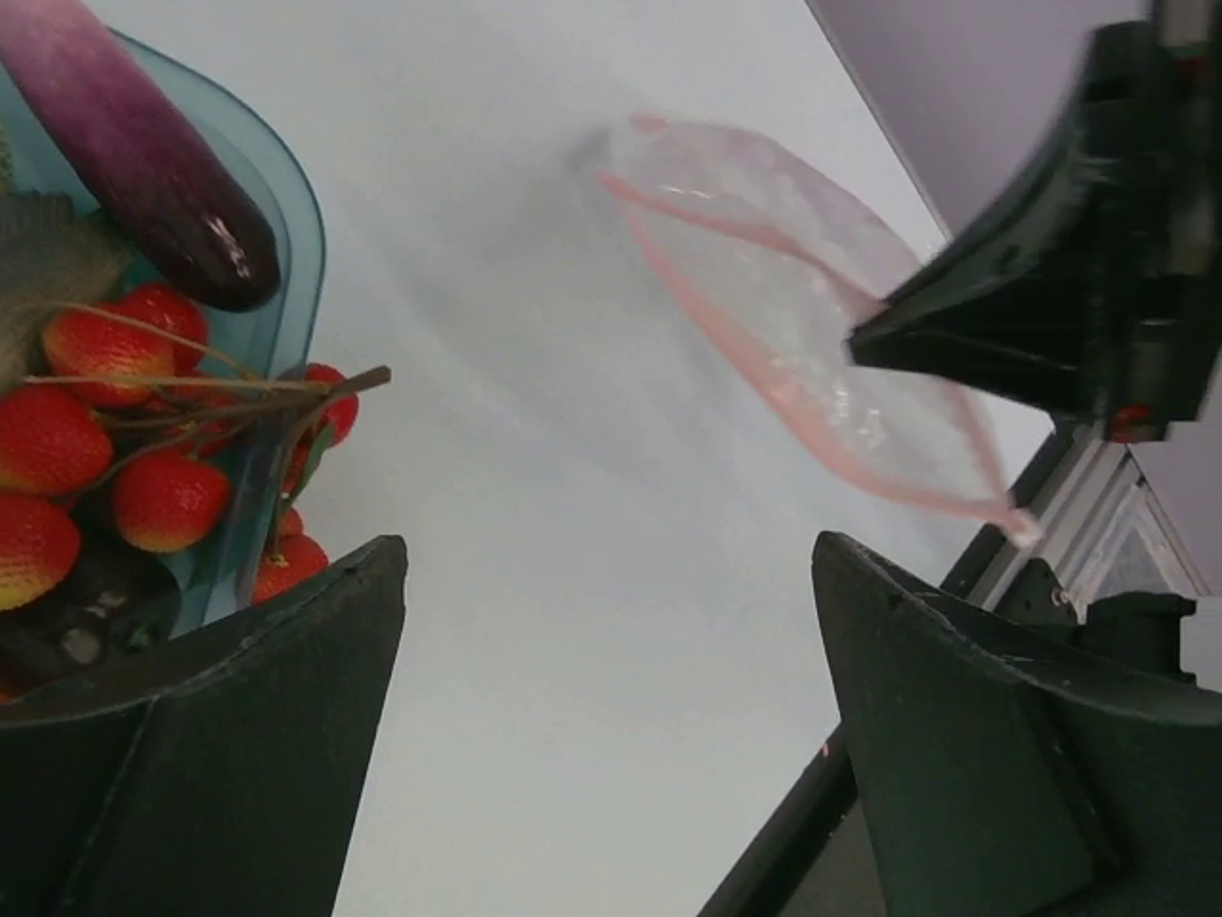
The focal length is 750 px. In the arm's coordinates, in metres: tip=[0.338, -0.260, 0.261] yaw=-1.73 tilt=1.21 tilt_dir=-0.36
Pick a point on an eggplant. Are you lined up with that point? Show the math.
Eggplant: at (144, 155)
Spot straight below the gripper: (370, 608)
Gap right in the picture ≈ -0.109 m
Gap up in the picture ≈ 0.151 m
Picture right, in the arm's axes = (cos(yaw), sin(yaw)) = (cos(-1.73), sin(-1.73)) = (-0.159, -0.987)
Picture up, in the arm's axes = (-sin(yaw), cos(yaw)) = (0.987, -0.159)
Move = gap right * picture right + gap up * picture up = -0.109 * (-0.159, -0.987) + 0.151 * (0.987, -0.159) = (0.166, 0.084) m
Target = tip + move = (0.338, -0.260) + (0.166, 0.084) = (0.504, -0.176) m
Distance to move = sqrt(0.166^2 + 0.084^2) = 0.186 m
Lined up (within 0.02 m)? 0.186 >= 0.02, so no
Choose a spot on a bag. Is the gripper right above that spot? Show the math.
Bag: at (802, 325)
Spot straight below the gripper: (370, 608)
Gap right in the picture ≈ 0.267 m
Gap up in the picture ≈ 0.195 m
Picture right, in the arm's axes = (cos(yaw), sin(yaw)) = (cos(-1.73), sin(-1.73)) = (-0.159, -0.987)
Picture up, in the arm's axes = (-sin(yaw), cos(yaw)) = (0.987, -0.159)
Move = gap right * picture right + gap up * picture up = 0.267 * (-0.159, -0.987) + 0.195 * (0.987, -0.159) = (0.150, -0.295) m
Target = tip + move = (0.338, -0.260) + (0.150, -0.295) = (0.488, -0.555) m
Distance to move = sqrt(0.150^2 + (-0.295)^2) = 0.331 m
Lined up (within 0.02 m)? 0.331 >= 0.02, so no
